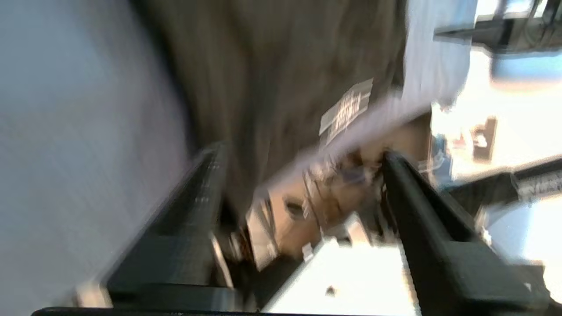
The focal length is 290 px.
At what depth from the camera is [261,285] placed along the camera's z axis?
43.8 centimetres

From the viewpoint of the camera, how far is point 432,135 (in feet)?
3.775

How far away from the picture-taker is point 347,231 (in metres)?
0.517

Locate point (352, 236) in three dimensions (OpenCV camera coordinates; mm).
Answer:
(132, 133, 522)

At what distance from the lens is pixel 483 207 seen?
1.729ft

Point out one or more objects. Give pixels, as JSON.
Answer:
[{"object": "garment", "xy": [285, 66]}]

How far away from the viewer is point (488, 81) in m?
1.222

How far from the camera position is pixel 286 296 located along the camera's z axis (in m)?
0.400

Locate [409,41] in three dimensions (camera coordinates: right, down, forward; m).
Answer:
(0.251, -0.237, 0.548)

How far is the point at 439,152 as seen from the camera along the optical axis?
3.896ft

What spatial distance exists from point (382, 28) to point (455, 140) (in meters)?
1.025

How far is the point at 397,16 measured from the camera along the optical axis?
448mm
